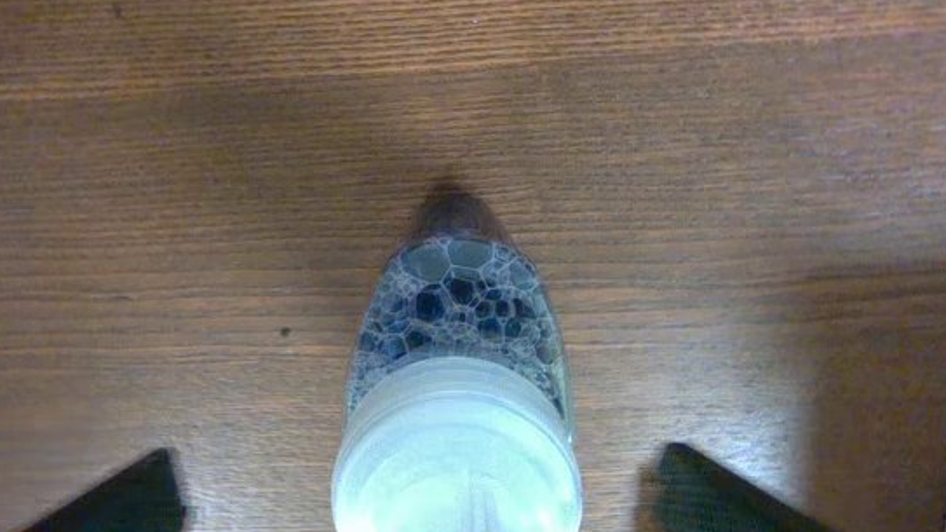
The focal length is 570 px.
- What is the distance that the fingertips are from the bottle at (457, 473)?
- 14 mm
